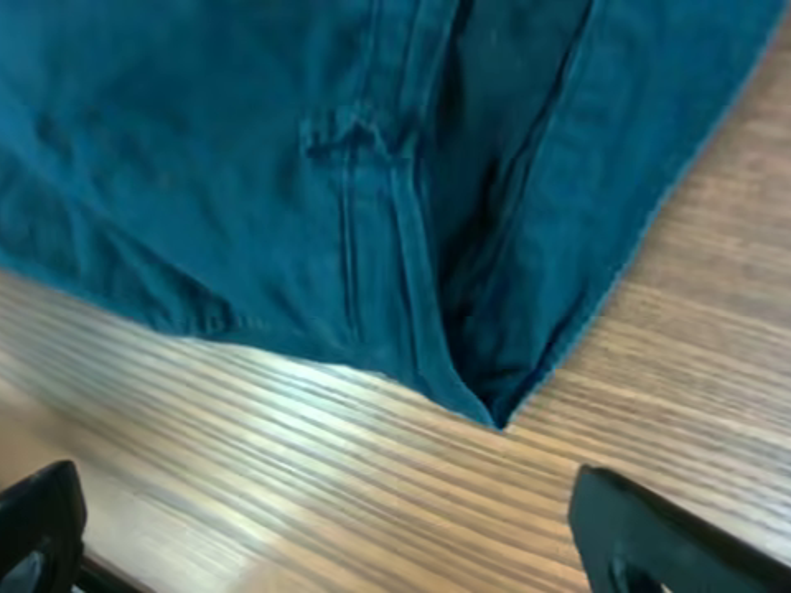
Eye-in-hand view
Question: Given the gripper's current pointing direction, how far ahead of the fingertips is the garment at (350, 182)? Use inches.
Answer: 3.0

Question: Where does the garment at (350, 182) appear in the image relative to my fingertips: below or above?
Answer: above

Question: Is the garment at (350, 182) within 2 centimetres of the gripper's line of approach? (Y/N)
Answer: N

